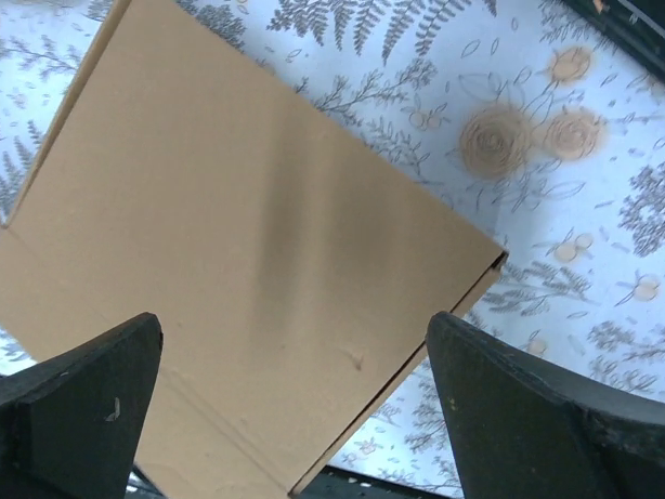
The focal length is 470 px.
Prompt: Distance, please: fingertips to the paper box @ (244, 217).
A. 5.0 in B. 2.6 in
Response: A

